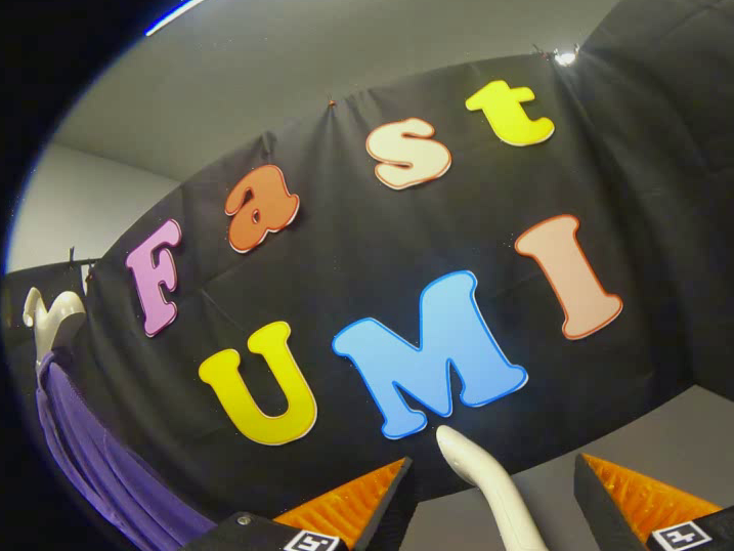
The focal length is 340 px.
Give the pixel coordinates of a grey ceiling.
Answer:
[356, 28]

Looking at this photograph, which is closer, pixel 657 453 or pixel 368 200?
pixel 657 453

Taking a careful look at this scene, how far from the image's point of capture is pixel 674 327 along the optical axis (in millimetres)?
512

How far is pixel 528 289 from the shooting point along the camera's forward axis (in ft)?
2.135

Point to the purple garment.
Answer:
(96,459)

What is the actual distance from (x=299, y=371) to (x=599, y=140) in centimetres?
95.1

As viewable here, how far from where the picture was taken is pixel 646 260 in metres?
0.560

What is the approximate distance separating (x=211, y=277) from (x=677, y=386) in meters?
1.245

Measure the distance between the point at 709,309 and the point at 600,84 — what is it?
667 millimetres

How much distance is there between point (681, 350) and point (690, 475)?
575 millimetres

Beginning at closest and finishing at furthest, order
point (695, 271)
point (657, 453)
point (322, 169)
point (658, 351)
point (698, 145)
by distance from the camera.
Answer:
1. point (657, 453)
2. point (698, 145)
3. point (695, 271)
4. point (658, 351)
5. point (322, 169)

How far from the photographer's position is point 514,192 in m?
0.697

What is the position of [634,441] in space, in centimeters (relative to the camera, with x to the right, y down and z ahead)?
(27.1, 20.5, 23.0)

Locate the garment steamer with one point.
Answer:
(494, 504)

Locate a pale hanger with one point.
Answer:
[51, 319]

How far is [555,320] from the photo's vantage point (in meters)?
0.624

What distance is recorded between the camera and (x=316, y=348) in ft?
2.467

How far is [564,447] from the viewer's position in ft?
1.845

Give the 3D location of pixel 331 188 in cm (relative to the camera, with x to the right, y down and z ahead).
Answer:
(-10.2, -24.2, 81.5)

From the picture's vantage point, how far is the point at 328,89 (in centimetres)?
90.3

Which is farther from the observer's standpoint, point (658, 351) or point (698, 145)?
point (658, 351)
